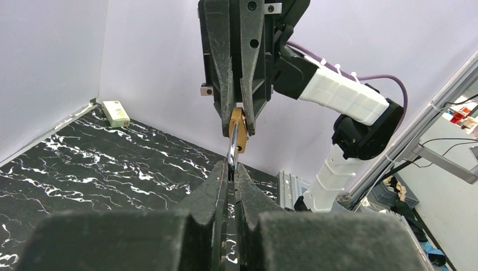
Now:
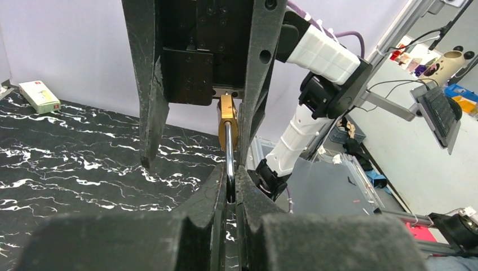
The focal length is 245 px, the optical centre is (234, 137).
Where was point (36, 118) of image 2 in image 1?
[109, 130]
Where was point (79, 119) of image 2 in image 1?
[142, 136]
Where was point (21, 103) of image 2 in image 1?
[100, 116]
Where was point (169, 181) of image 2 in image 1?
hidden
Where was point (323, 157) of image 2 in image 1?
[366, 210]
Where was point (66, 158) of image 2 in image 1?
[125, 167]
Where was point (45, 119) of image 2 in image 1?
[116, 132]
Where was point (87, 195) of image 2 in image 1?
[137, 201]
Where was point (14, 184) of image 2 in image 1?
[83, 180]
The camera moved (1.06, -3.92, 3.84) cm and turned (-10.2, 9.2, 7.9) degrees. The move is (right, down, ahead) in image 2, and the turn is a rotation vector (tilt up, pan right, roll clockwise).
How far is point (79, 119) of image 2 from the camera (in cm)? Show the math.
Match in image 1: (142, 136)
Lens distortion: small
With the camera's turn undone = (142, 136) rotated by (10.2, -9.2, -7.9) degrees = (90, 107)
Parallax in y = 107 - 119 = -12 px
Pixels from centre = 107 - 137 = -30 px
Depth = (focal length · move down - pixels from centre · move ahead) / parallax = (245 · (-3.92) - (-30) · 3.84) / (-12) = (-960.4 - (-115.2)) / (-12) = -845.2 / (-12) = 70.4 cm
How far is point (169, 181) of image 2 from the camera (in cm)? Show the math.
Match in image 1: hidden, so can't triangulate
Estimated depth ≈ 66.6 cm
